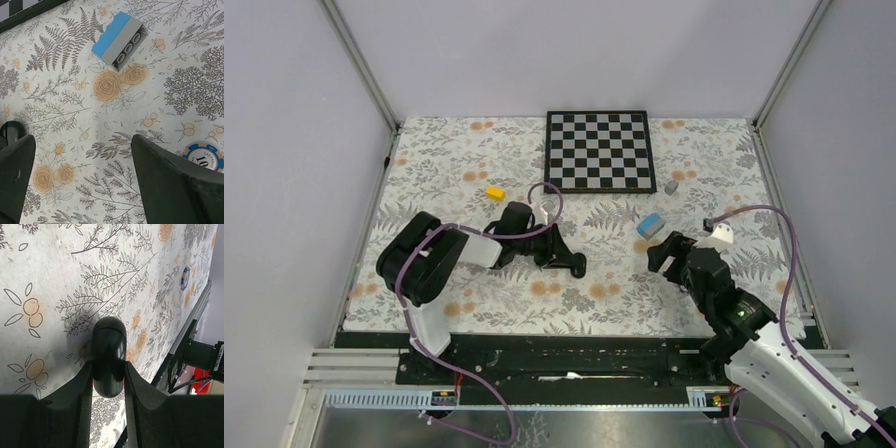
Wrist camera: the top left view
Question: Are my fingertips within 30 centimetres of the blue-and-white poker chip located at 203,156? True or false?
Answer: True

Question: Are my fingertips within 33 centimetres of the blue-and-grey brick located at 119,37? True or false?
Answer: True

